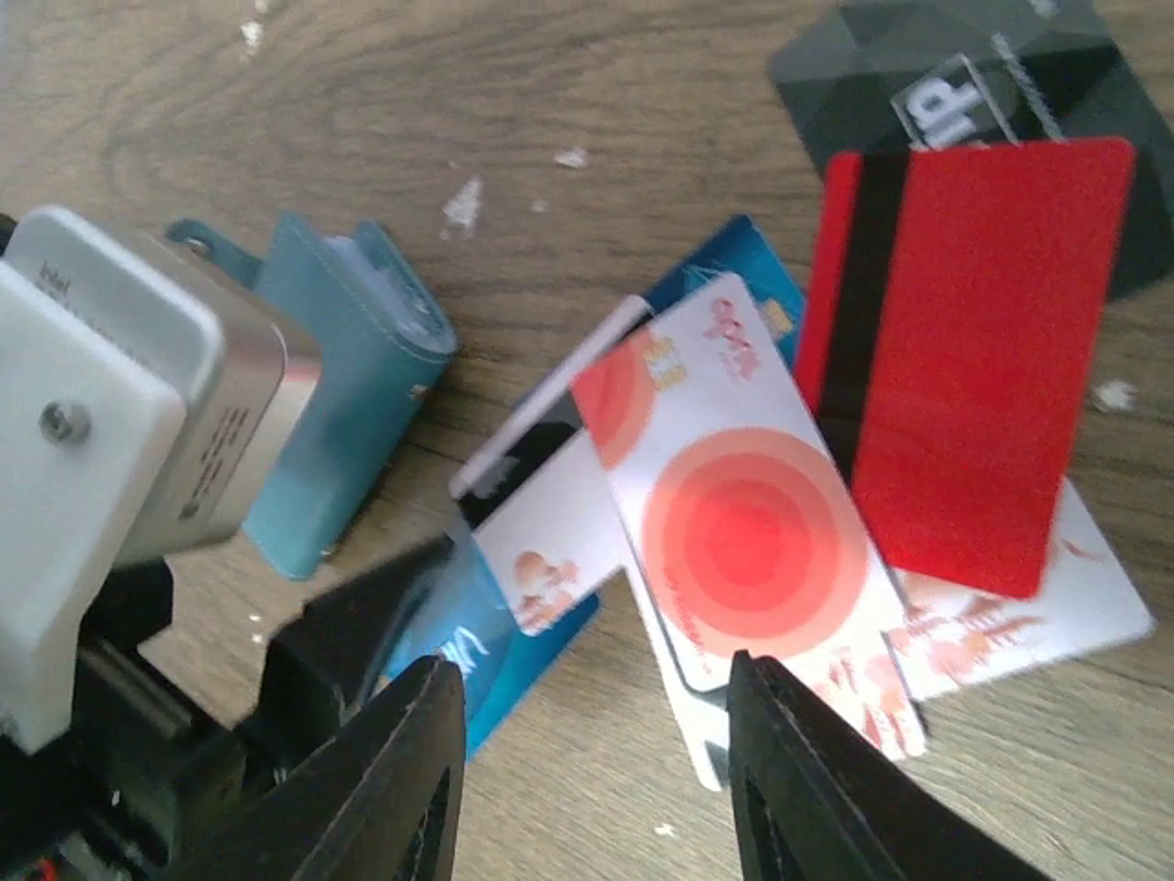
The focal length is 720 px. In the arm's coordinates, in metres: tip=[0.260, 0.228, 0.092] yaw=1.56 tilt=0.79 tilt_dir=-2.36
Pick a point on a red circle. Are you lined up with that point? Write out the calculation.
Red circle: at (756, 542)
Where the gripper would land if lowered vertically: (799, 620)
Offset right in the picture: about -0.009 m
Offset up in the picture: about 0.017 m
Picture right, in the arm's axes = (cos(yaw), sin(yaw)) = (cos(1.56), sin(1.56)) = (0.011, 1.000)
Picture up, in the arm's axes = (-sin(yaw), cos(yaw)) = (-1.000, 0.011)
Move = offset right * picture right + offset up * picture up = -0.009 * (0.011, 1.000) + 0.017 * (-1.000, 0.011) = (-0.017, -0.009) m
Target = tip + move = (0.260, 0.228) + (-0.017, -0.009) = (0.243, 0.219) m
Distance to move = sqrt((-0.017)^2 + (-0.009)^2) = 0.019 m
Lined up (within 0.02 m)? 0.019 < 0.02, so yes
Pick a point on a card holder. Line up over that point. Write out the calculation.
Card holder: at (386, 338)
Where the gripper would land if lowered vertically: (799, 620)
Offset right in the picture: about -0.111 m
Offset up in the picture: about 0.073 m
Picture right, in the arm's axes = (cos(yaw), sin(yaw)) = (cos(1.56), sin(1.56)) = (0.011, 1.000)
Picture up, in the arm's axes = (-sin(yaw), cos(yaw)) = (-1.000, 0.011)
Move = offset right * picture right + offset up * picture up = -0.111 * (0.011, 1.000) + 0.073 * (-1.000, 0.011) = (-0.074, -0.110) m
Target = tip + move = (0.260, 0.228) + (-0.074, -0.110) = (0.186, 0.118) m
Distance to move = sqrt((-0.074)^2 + (-0.110)^2) = 0.133 m
Lined up already (within 0.02 m)? 0.133 >= 0.02, so no
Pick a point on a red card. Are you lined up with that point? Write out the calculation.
Red card: at (960, 274)
Where the gripper would land if lowered vertically: (799, 620)
Offset right in the picture: about 0.035 m
Offset up in the picture: about 0.071 m
Picture right, in the arm's axes = (cos(yaw), sin(yaw)) = (cos(1.56), sin(1.56)) = (0.011, 1.000)
Picture up, in the arm's axes = (-sin(yaw), cos(yaw)) = (-1.000, 0.011)
Move = offset right * picture right + offset up * picture up = 0.035 * (0.011, 1.000) + 0.071 * (-1.000, 0.011) = (-0.071, 0.036) m
Target = tip + move = (0.260, 0.228) + (-0.071, 0.036) = (0.189, 0.264) m
Distance to move = sqrt((-0.071)^2 + 0.036^2) = 0.080 m
Lined up (within 0.02 m)? 0.080 >= 0.02, so no
